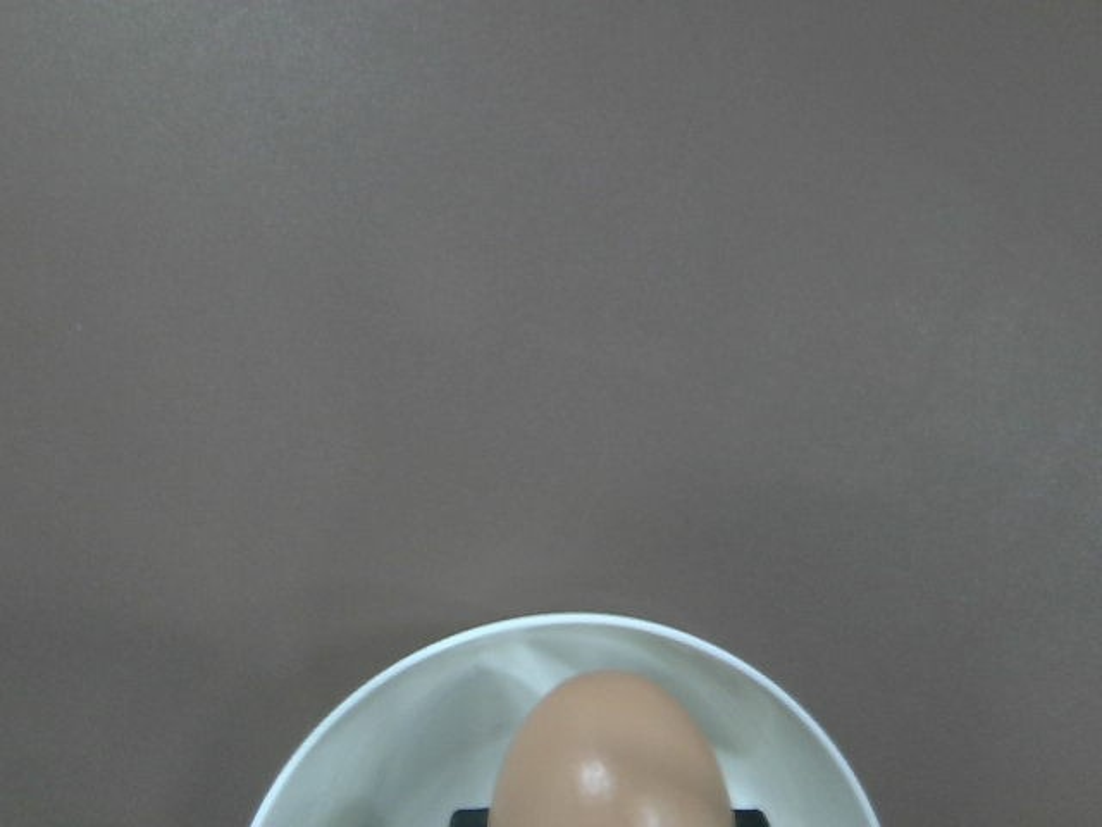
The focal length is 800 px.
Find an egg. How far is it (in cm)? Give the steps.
Location: (601, 758)
Edge pixels: (510, 749), (711, 749)
Span in the image = 711 - 510 = 201 px
Real span: about 3.5 cm
Depth = focal length * real span / span in the image = 800 * 3.5 / 201 = 13.9 cm
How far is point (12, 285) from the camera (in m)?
0.186
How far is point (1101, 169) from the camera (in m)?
0.203
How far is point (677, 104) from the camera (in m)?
0.198
